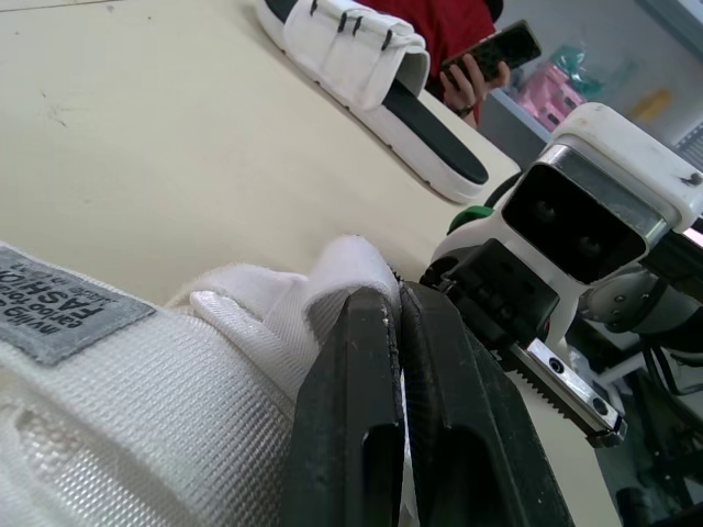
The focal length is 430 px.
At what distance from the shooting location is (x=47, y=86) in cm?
18.6

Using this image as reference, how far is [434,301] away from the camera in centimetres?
8.3

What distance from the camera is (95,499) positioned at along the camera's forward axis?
6.6 cm

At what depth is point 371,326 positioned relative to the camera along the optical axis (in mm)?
74

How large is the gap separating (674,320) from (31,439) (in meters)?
0.318

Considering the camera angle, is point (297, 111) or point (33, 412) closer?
point (33, 412)

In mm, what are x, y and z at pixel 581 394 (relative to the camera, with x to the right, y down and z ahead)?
(77, 44, 145)

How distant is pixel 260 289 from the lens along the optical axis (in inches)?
4.38

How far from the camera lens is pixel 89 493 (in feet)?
0.219

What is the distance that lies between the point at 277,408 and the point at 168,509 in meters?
0.027

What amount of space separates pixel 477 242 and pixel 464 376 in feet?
0.387

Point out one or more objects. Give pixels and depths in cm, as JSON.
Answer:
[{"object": "phone", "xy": [501, 49], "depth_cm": 70.3}]

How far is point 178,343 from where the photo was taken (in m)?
0.088

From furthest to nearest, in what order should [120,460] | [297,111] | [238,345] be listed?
[297,111]
[238,345]
[120,460]

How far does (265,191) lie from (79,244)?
0.102 meters

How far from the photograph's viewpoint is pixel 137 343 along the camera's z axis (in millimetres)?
84

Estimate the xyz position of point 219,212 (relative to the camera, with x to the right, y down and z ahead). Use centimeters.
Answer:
(-6.1, -2.4, 19.8)

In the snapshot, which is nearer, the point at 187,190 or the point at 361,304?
the point at 361,304
